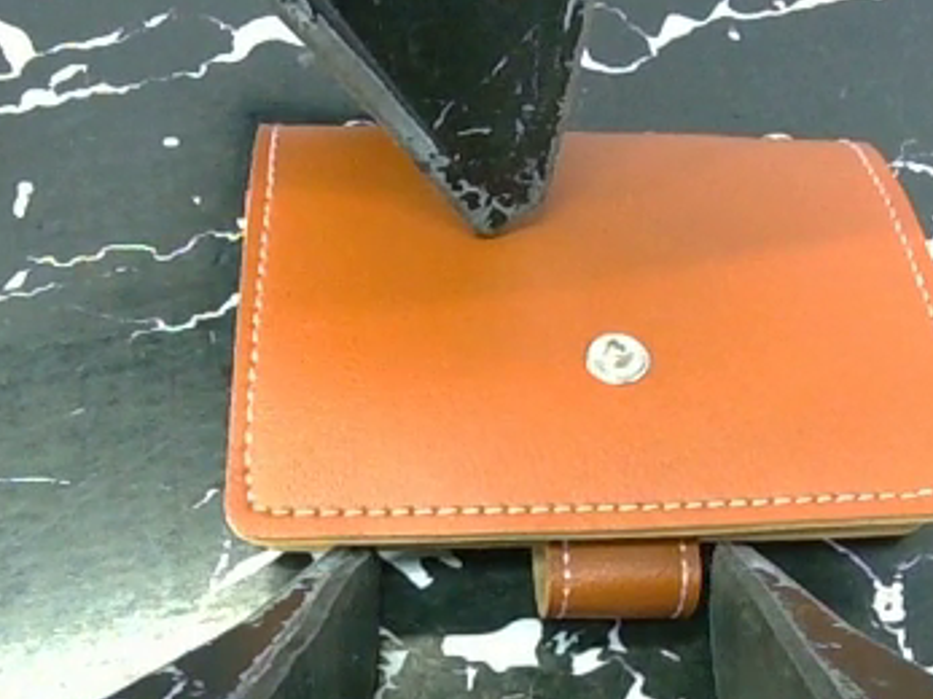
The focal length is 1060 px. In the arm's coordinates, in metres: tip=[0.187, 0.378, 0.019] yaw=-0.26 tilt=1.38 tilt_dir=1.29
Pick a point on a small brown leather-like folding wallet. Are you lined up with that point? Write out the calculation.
Small brown leather-like folding wallet: at (713, 348)
Going straight down, the gripper lands at: (546, 576)
Gap right in the picture ≈ 0.022 m
Gap up in the picture ≈ 0.029 m
Picture right, in the arm's axes = (cos(yaw), sin(yaw)) = (cos(-0.26), sin(-0.26)) = (0.966, -0.257)
Picture up, in the arm's axes = (-sin(yaw), cos(yaw)) = (0.257, 0.966)
Move = gap right × picture right + gap up × picture up = 0.022 × (0.966, -0.257) + 0.029 × (0.257, 0.966) = (0.029, 0.022) m
New position = tip + move = (0.187, 0.378) + (0.029, 0.022) = (0.216, 0.400) m
Length of the move = √(0.029² + 0.022²) = 0.036 m
Lined up (within 0.02 m)? 0.036 ≥ 0.02, so no
